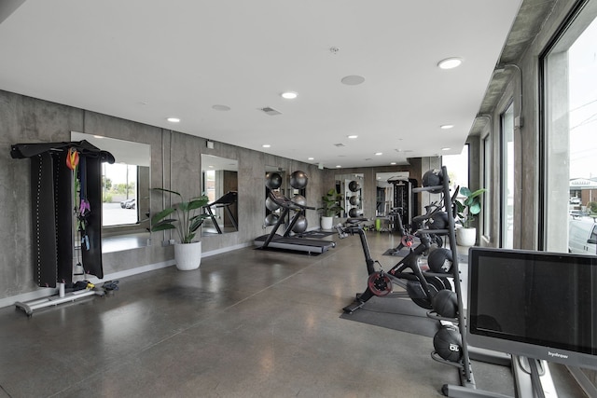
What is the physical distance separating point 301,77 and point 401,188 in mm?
9733

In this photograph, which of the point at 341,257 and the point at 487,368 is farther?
the point at 341,257

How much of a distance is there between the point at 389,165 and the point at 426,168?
1807mm

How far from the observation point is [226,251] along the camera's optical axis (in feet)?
24.8

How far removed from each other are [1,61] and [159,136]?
2877 millimetres

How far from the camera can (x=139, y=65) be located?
3074mm

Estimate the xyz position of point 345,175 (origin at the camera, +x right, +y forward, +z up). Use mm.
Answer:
(2239, 13461, 1108)

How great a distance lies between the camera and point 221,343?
2.85 metres

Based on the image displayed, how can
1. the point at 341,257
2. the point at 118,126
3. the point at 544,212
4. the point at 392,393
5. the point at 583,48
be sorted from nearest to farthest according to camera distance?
the point at 392,393
the point at 583,48
the point at 544,212
the point at 118,126
the point at 341,257

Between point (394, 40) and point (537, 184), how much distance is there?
234cm

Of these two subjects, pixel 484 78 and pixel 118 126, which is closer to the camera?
pixel 484 78

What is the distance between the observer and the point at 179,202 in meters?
6.21

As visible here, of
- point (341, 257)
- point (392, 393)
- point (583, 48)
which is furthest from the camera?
point (341, 257)

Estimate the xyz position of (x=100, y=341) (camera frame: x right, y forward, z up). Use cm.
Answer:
(-203, 291, -146)

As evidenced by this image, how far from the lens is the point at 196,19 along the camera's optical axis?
89.4 inches

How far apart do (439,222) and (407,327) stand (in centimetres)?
139

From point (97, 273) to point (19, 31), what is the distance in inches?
125

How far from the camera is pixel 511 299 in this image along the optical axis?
1.35 metres

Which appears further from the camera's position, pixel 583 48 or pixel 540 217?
pixel 540 217

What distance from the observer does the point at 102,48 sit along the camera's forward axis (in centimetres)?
270

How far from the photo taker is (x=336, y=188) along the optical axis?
1363 centimetres

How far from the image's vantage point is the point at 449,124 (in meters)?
5.71

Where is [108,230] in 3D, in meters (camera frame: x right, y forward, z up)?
(-3.37, 5.03, -0.56)
